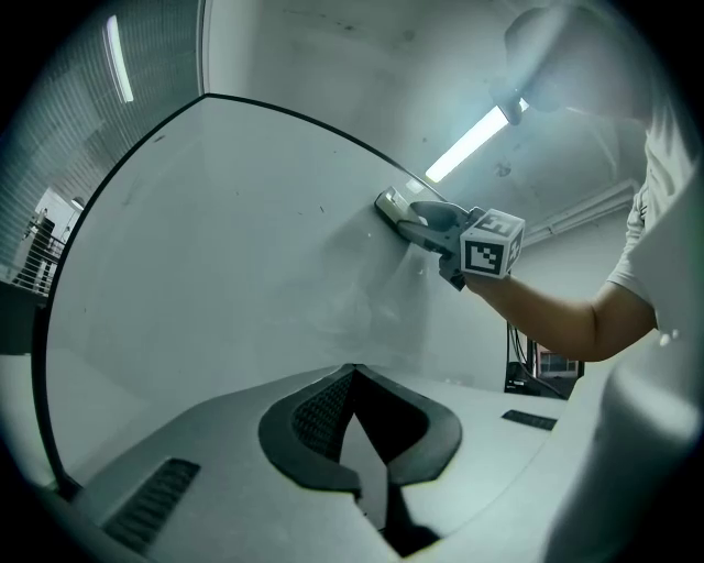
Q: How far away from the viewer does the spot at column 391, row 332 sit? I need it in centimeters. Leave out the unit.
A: 25
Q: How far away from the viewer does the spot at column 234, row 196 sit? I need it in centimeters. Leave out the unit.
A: 19
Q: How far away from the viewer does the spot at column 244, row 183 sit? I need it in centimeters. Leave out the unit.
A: 20
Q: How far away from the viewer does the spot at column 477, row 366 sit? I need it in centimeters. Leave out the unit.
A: 35
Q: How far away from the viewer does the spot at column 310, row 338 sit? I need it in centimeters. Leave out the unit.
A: 20
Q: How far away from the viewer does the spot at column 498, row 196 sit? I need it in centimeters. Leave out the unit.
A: 162
